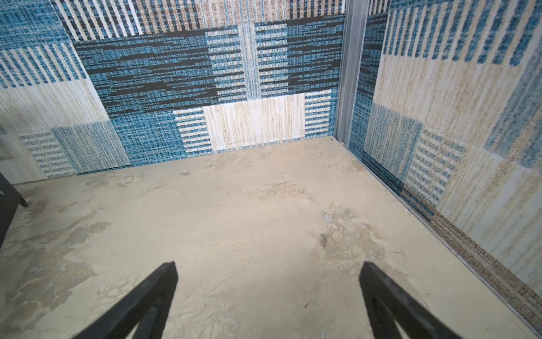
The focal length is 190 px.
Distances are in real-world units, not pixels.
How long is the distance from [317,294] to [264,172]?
23.8cm

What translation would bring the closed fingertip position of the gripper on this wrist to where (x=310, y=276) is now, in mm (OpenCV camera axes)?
(50, 70, 130)

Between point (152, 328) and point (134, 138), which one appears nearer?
point (152, 328)

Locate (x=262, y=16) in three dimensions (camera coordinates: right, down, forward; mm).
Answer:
(-12, -294, 398)

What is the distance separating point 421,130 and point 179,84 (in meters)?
0.474

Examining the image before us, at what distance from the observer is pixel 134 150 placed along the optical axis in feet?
1.584

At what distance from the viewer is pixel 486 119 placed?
0.211 metres

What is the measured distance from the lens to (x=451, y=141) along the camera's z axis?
0.821ft

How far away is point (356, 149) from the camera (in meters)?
0.479

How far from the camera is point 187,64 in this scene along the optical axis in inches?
16.42

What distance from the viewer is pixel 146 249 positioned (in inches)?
10.77

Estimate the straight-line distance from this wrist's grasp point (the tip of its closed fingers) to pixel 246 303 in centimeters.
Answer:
14.5

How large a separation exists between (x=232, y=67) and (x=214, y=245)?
355mm

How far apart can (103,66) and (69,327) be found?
0.424 meters

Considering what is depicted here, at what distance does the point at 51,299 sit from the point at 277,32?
0.539m

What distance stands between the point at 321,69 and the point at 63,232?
58.6cm

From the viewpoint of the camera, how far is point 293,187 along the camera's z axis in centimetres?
36.0

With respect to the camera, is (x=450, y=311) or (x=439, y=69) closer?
(x=450, y=311)

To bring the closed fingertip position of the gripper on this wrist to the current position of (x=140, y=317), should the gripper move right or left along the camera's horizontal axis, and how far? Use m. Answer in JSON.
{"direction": "left", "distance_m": 0.049}

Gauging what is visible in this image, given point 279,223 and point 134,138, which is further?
point 134,138

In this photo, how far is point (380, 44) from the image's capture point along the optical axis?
1.142 feet

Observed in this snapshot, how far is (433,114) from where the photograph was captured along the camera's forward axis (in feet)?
0.884

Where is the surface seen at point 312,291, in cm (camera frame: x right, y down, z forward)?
(5.0, 12.9, 21.2)

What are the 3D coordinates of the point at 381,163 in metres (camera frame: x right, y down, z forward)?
(0.236, -0.008, 0.397)

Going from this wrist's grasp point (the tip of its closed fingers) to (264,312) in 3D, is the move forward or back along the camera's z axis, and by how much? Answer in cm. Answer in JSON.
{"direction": "forward", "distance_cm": 10.4}

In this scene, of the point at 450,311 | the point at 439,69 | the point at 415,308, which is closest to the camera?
the point at 415,308

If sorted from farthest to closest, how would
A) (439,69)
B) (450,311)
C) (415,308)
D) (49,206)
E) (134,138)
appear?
1. (134,138)
2. (49,206)
3. (439,69)
4. (450,311)
5. (415,308)
